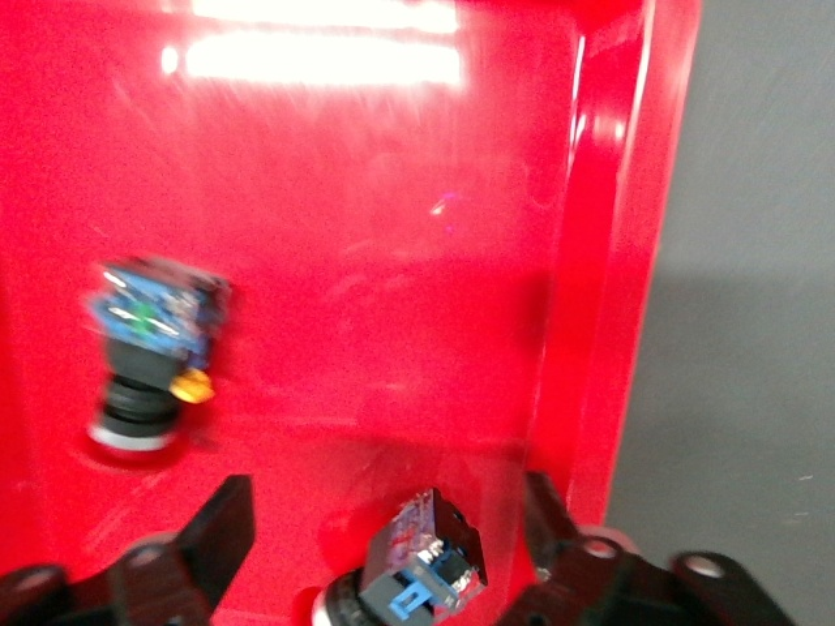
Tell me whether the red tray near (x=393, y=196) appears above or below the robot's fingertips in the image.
Above
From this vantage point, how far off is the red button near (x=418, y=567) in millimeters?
Roughly 171 millimetres
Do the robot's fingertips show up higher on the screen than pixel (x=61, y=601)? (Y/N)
Y
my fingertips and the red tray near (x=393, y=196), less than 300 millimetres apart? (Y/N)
Y
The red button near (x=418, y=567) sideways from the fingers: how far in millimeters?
9 millimetres right
